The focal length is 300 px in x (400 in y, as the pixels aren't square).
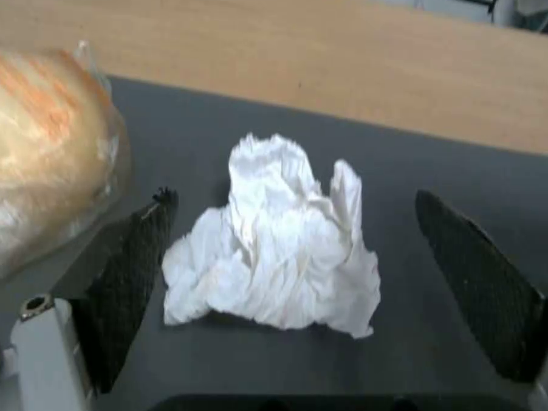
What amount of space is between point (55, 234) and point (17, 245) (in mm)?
14

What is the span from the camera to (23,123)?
12.9 centimetres

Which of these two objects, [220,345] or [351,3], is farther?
[351,3]

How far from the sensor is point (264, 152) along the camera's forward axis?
15.5 cm

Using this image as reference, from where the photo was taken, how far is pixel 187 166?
192 millimetres

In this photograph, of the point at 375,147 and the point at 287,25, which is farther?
the point at 287,25

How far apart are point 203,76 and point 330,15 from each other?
0.210m

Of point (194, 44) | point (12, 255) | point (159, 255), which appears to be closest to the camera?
point (159, 255)

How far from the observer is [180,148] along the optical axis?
0.654 ft

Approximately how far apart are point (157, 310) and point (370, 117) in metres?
0.217

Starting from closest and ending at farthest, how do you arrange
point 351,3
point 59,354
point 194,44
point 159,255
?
point 59,354 < point 159,255 < point 194,44 < point 351,3

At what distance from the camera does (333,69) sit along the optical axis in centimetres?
30.6

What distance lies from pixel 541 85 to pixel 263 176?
1.549 ft

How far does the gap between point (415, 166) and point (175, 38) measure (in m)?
0.237

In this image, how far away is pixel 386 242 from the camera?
179mm

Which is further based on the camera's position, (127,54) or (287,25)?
(287,25)

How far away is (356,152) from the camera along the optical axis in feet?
0.731

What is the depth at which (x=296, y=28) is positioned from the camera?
34.8 cm

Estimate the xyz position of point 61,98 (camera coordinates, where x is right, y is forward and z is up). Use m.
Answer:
(-0.102, 0.141, 0.038)

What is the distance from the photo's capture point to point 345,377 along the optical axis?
133mm

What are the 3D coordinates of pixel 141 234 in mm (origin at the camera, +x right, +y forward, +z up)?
(-44, 98, -7)

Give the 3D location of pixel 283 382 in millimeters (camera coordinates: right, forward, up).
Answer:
(4, 128, -57)

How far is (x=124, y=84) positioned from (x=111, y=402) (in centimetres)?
17.7
